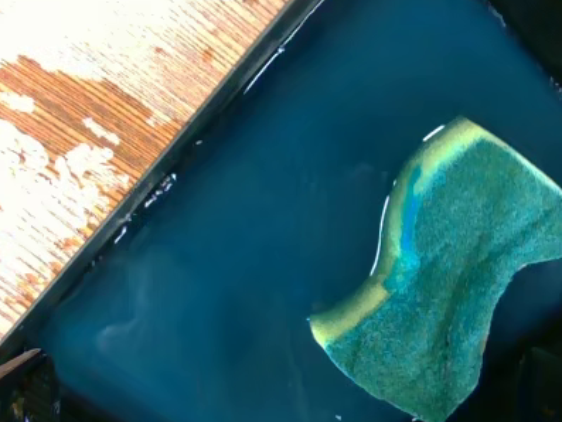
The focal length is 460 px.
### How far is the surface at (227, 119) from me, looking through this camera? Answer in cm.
18.2

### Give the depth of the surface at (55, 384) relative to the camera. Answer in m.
0.097

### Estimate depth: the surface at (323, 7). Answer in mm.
167

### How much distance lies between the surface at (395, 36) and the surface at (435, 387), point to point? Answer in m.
0.145

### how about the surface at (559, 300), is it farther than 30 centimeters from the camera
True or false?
false

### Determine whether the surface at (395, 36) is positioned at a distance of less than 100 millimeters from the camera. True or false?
false

